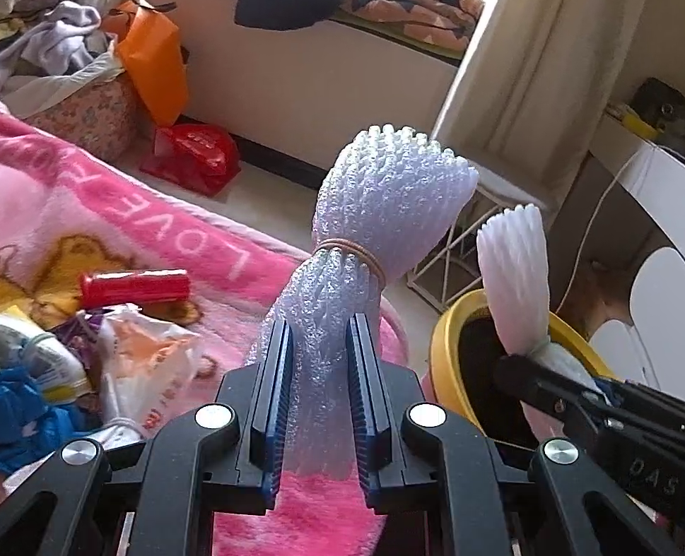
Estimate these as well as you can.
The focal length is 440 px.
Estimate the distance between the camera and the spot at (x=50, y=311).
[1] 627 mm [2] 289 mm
[2]
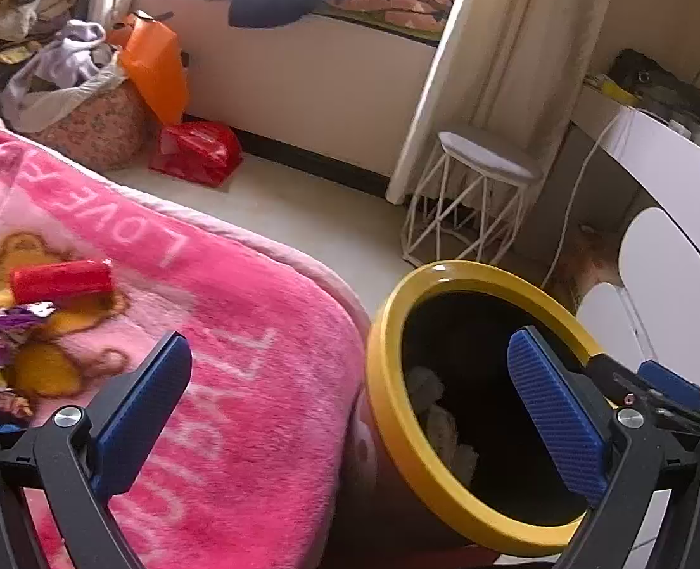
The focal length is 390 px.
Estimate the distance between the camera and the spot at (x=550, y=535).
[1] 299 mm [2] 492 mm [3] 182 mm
[3]
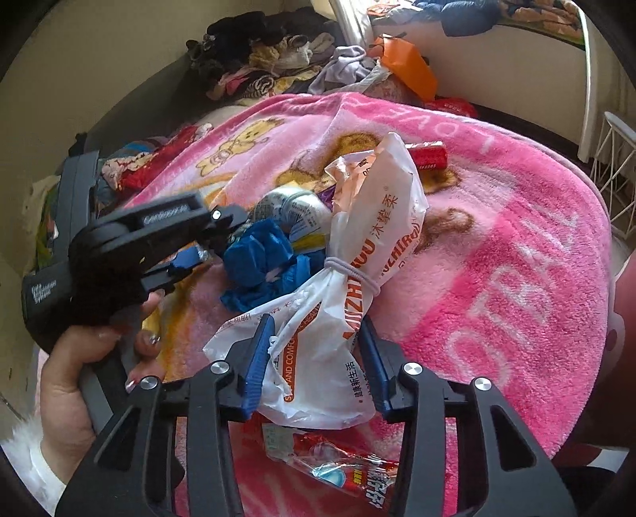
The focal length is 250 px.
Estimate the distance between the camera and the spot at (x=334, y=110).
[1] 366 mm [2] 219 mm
[1]
